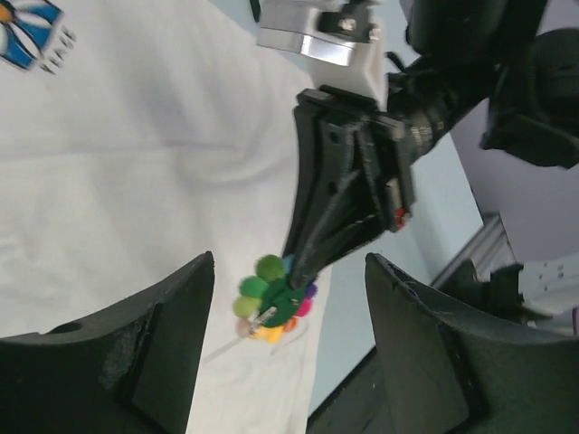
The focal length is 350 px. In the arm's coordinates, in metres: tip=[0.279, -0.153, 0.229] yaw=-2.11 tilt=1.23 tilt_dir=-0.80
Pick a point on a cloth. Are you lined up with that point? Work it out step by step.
Cloth: pixel (149, 148)
Going straight down, the gripper lands at: (147, 290)
Offset right in the picture ~ -0.013 m
Offset up in the picture ~ 0.134 m
Picture right, in the arm's axes = (cos(yaw), sin(yaw)) = (cos(-2.11), sin(-2.11)) = (-0.513, -0.858)
Picture up, in the arm's axes = (-sin(yaw), cos(yaw)) = (0.858, -0.513)
Move = offset right * picture right + offset up * picture up = -0.013 * (-0.513, -0.858) + 0.134 * (0.858, -0.513) = (0.122, -0.058) m
New position = tip + move = (0.279, -0.153) + (0.122, -0.058) = (0.401, -0.211) m
Distance to move = sqrt(0.122**2 + (-0.058)**2) = 0.135 m
Lined up (within 0.02 m)? 0.135 >= 0.02, so no
